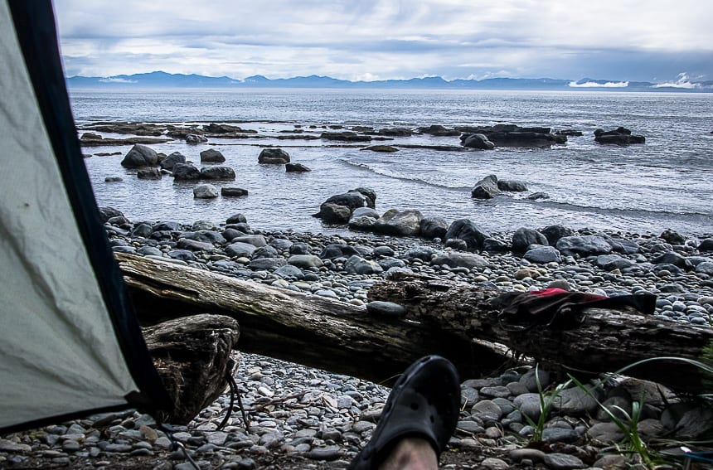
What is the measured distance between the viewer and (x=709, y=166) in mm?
25656

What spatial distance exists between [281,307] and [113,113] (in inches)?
2662

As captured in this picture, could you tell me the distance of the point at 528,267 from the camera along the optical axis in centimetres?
937

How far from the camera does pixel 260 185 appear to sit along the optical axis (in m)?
19.2

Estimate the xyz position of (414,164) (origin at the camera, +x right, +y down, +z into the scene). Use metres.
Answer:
(2.35, -2.84, 25.45)

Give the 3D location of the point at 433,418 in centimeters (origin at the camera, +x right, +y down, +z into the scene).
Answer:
(31, 74, 255)

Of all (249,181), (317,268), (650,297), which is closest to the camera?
(650,297)

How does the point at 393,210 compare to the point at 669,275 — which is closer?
the point at 669,275

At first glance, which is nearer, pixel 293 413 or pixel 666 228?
pixel 293 413

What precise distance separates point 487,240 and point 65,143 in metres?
9.42

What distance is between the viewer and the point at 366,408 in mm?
4484

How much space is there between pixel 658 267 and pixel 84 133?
116 feet

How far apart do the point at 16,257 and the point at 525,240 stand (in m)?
9.40

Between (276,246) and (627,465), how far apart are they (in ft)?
26.0

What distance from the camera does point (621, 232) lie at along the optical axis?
1285 cm

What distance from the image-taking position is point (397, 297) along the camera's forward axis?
4594 mm

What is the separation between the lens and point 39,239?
7.19 feet

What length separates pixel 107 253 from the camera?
2.26 meters

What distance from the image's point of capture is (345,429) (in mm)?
3535

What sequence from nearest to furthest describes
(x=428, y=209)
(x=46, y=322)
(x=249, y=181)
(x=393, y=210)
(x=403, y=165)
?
(x=46, y=322)
(x=393, y=210)
(x=428, y=209)
(x=249, y=181)
(x=403, y=165)

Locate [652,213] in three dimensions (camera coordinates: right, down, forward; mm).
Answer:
(7152, -522, 15297)

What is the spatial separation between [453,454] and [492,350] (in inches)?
61.7

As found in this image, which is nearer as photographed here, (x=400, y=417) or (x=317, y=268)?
(x=400, y=417)
